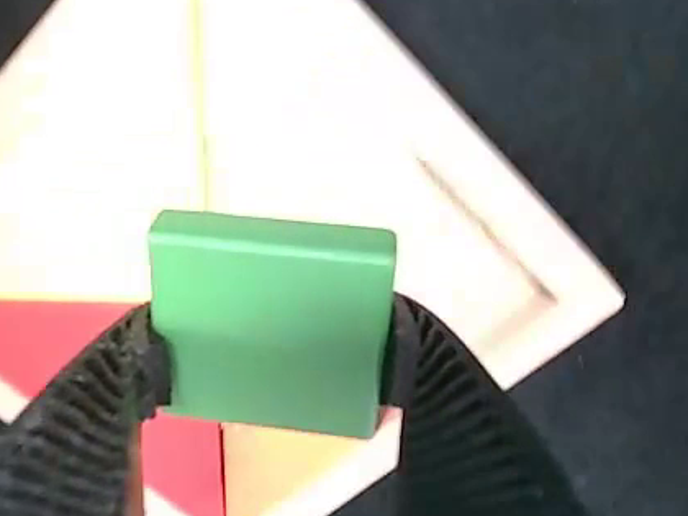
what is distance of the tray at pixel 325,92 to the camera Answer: Approximately 14.9cm
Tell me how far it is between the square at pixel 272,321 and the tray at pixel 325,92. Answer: Approximately 5.5cm
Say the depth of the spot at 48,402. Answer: Approximately 10.1cm
